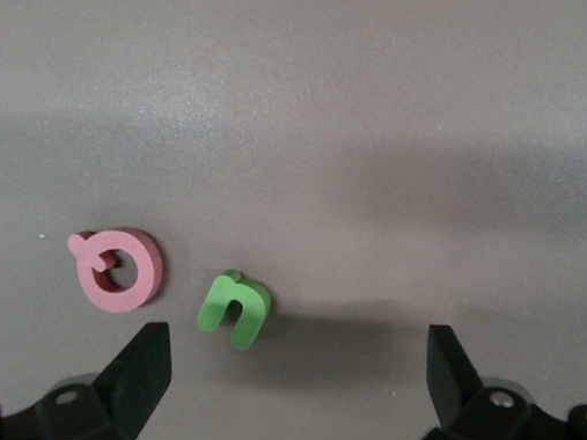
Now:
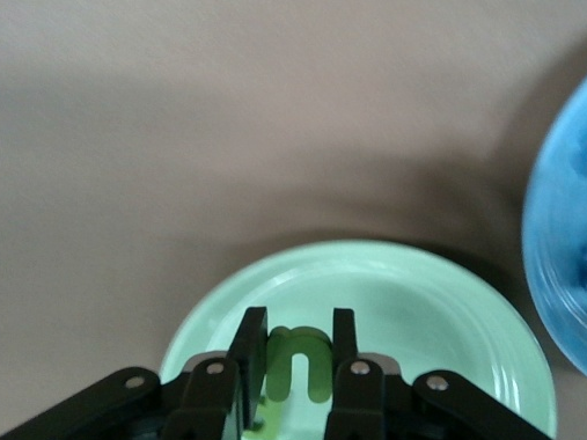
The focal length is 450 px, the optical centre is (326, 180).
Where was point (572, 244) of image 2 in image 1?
out of view
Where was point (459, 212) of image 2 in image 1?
out of view
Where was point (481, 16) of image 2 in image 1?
out of view
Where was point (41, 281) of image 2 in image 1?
out of view
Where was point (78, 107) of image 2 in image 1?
out of view
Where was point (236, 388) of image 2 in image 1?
on the gripper
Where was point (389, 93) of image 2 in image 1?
out of view
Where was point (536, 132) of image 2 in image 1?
out of view
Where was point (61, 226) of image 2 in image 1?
out of view
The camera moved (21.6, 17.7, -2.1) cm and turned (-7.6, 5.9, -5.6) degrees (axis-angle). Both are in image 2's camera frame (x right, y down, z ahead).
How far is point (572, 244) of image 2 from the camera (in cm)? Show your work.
Match in image 1: out of view, so can't triangulate
Depth by eye: about 22.2 cm
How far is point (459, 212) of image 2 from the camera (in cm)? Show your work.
Match in image 1: out of view, so can't triangulate
Depth by eye: about 22.7 cm
